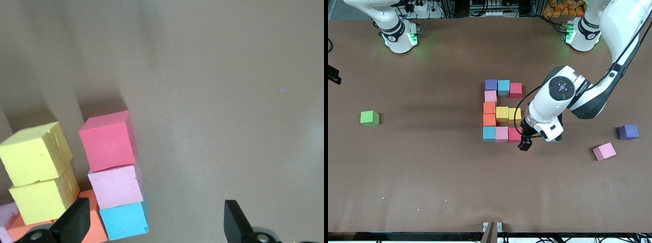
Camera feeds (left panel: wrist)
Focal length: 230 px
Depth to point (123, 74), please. roughly 32.8cm
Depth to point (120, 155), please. roughly 29.9cm
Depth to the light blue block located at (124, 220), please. roughly 32.9cm
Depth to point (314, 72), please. roughly 34.8cm
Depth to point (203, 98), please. roughly 34.7cm
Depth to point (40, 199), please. roughly 30.7cm
